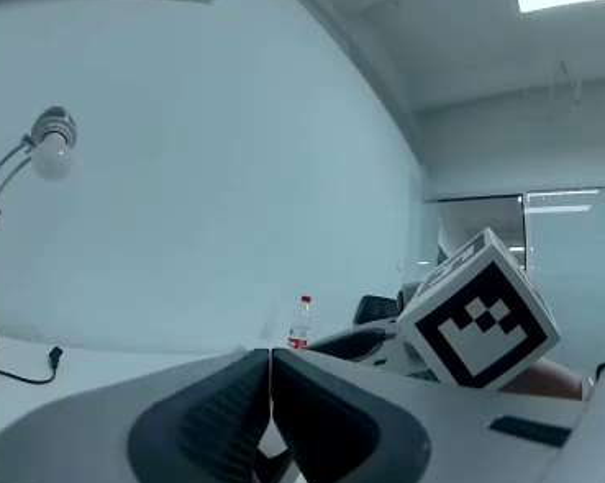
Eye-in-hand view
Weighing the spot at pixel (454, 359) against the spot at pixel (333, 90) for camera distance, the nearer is the spot at pixel (454, 359).
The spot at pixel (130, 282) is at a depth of 51.0 cm.
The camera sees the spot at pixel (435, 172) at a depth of 255.9 cm.
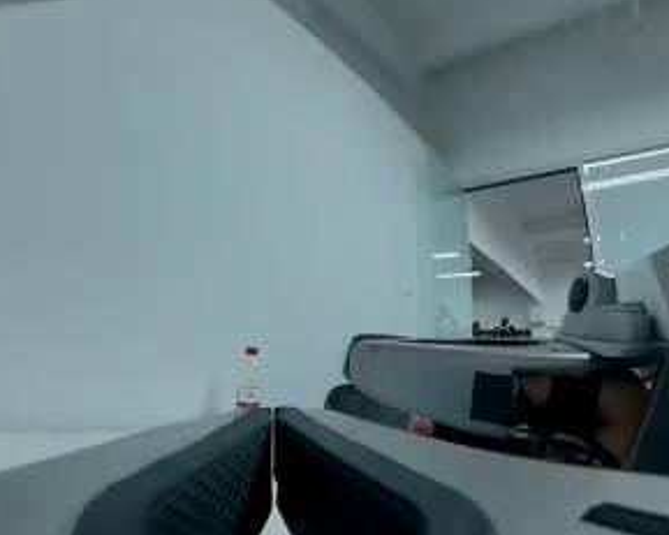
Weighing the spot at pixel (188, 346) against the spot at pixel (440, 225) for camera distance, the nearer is the spot at pixel (188, 346).
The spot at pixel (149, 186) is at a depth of 80.3 cm.
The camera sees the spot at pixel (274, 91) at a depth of 121.1 cm.
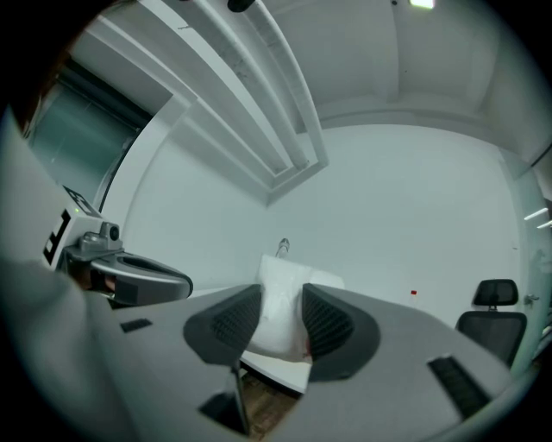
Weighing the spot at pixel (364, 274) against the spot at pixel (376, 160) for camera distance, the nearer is the spot at pixel (364, 274).
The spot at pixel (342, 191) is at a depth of 92.1 cm.
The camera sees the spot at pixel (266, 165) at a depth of 119.4 cm.
